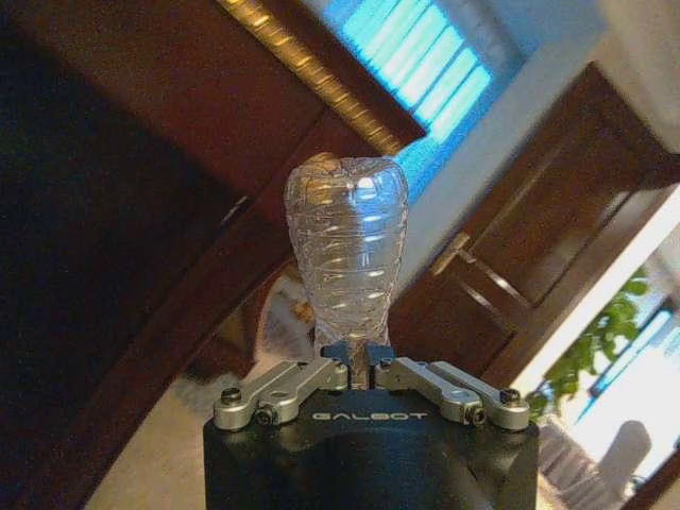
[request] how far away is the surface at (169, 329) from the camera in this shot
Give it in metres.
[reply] 0.454 m
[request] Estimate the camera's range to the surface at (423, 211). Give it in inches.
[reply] 92.3 in
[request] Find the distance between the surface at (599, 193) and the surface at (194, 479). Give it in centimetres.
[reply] 216.9 cm
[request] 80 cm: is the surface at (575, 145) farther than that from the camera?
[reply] Yes
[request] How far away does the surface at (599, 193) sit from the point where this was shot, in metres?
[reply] 2.076 m
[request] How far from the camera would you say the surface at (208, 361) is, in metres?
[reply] 1.277 m
